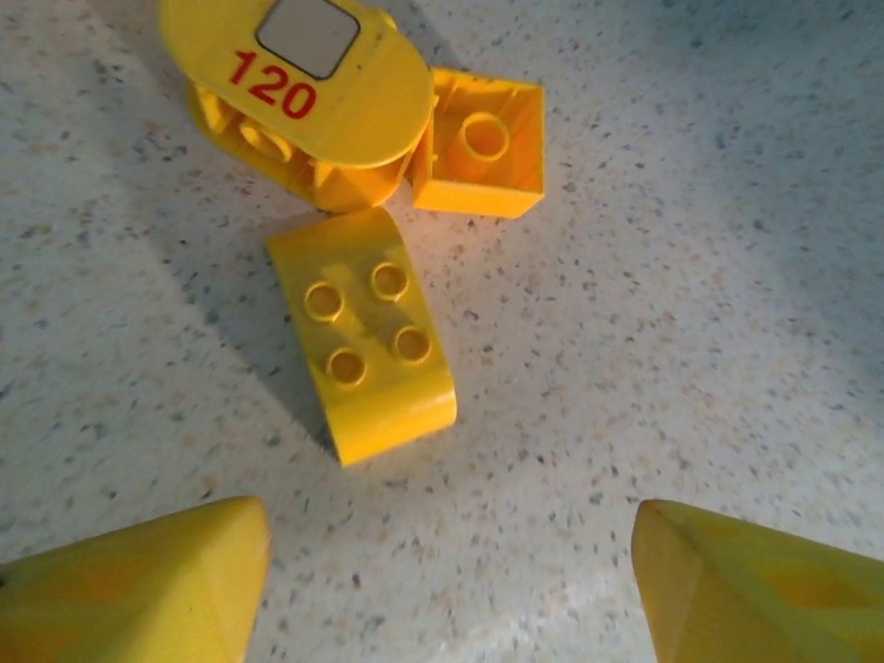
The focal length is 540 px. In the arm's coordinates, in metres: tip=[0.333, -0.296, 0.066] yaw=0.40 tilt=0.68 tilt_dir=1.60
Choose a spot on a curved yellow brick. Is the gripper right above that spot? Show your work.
Curved yellow brick: pixel (362, 333)
Going straight down, the gripper lands at: (394, 489)
Offset right in the picture ≈ -0.012 m
Offset up in the picture ≈ 0.039 m
Picture right, in the arm's axes = (cos(yaw), sin(yaw)) = (cos(0.40), sin(0.40)) = (0.921, 0.389)
Picture up, in the arm's axes = (-sin(yaw), cos(yaw)) = (-0.389, 0.921)
Move = offset right × picture right + offset up × picture up = -0.012 × (0.921, 0.389) + 0.039 × (-0.389, 0.921) = (-0.026, 0.031) m
Goal = tip + move = (0.333, -0.296) + (-0.026, 0.031) = (0.307, -0.265) m
Distance to move = √((-0.026)² + 0.031²) = 0.040 m
Lined up (within 0.02 m)? 0.040 ≥ 0.02, so no
